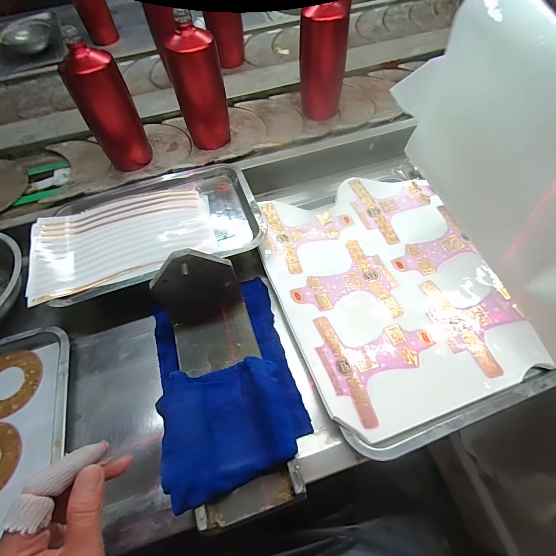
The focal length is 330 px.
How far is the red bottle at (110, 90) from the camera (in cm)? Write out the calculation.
Edge pixels: (65, 26), (140, 168)
True span: about 26.6 cm
Span in pixels = sqrt((140 - 65)^2 + (168 - 26)^2) = 161 px
Depth = focal length * true span / span in pixels = 330 * 26.6 / 161 = 54.5 cm
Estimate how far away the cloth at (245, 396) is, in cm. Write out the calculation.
Edge pixels: (159, 309), (220, 497)
True span: about 23.1 cm
Span in pixels = sqrt((220 - 159)^2 + (497 - 309)^2) = 198 px
Depth = focal length * true span / span in pixels = 330 * 23.1 / 198 = 38.5 cm
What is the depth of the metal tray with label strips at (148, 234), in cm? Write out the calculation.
Edge pixels: (28, 267), (254, 198)
True span: about 35.4 cm
Span in pixels = sqrt((254 - 28)^2 + (267 - 198)^2) = 236 px
Depth = focal length * true span / span in pixels = 330 * 35.4 / 236 = 49.5 cm
